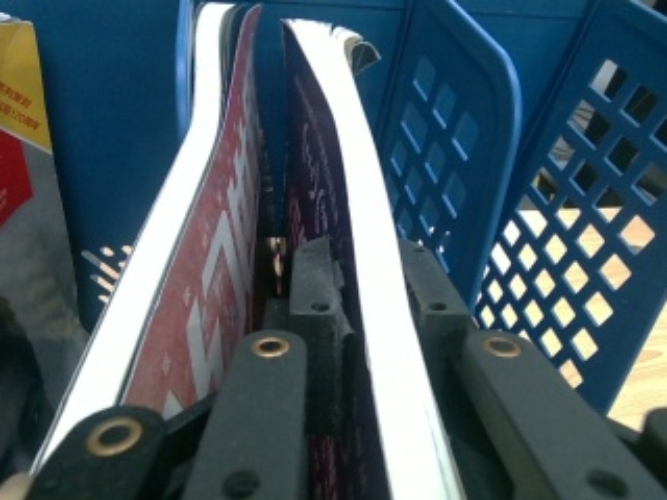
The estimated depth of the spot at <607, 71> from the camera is 19.4 centimetres.
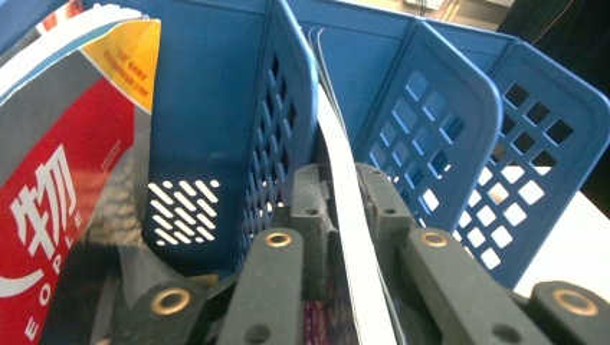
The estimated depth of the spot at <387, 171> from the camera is 20.1 centimetres.
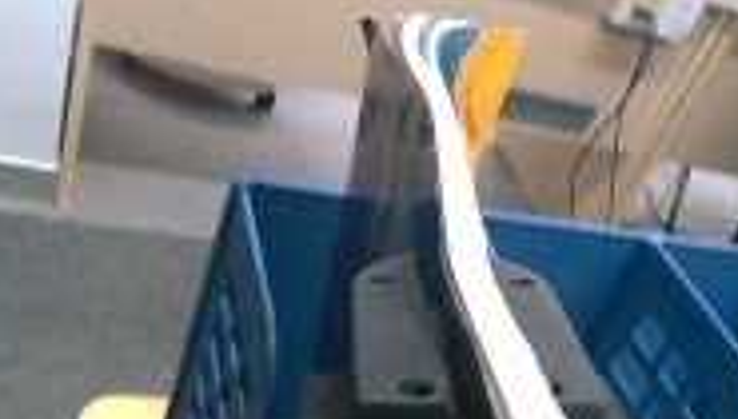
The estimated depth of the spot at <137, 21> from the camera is 150.4 centimetres.
